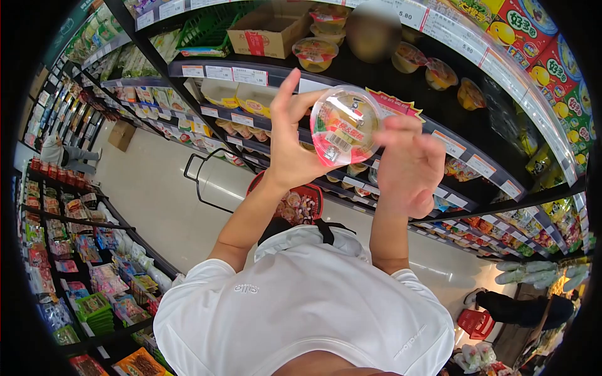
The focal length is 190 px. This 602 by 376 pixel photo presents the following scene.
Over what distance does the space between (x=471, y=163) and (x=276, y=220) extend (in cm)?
87.3

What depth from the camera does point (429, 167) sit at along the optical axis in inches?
6.85

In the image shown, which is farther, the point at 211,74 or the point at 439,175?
the point at 211,74

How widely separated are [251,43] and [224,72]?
0.315ft

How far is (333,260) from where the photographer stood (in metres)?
0.347

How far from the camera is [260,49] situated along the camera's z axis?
0.343 m

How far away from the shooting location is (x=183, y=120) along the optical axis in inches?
37.22

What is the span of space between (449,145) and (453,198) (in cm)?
33.6

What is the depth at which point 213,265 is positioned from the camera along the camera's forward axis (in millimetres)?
285

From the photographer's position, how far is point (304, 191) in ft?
4.390

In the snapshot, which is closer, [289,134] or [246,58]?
[289,134]

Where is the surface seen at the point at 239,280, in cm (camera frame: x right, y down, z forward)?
(-10.2, 13.8, 25.1)

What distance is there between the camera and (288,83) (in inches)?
6.25

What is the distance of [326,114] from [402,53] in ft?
0.982

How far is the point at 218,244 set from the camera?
35.7 cm

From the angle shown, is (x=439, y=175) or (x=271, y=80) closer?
(x=439, y=175)

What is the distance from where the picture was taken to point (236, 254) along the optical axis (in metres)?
0.334

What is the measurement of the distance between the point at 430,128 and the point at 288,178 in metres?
0.308

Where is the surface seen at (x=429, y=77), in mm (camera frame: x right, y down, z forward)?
(279, -255, 322)

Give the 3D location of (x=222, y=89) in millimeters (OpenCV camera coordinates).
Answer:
(-324, -377, 613)

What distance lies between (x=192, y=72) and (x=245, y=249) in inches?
18.75
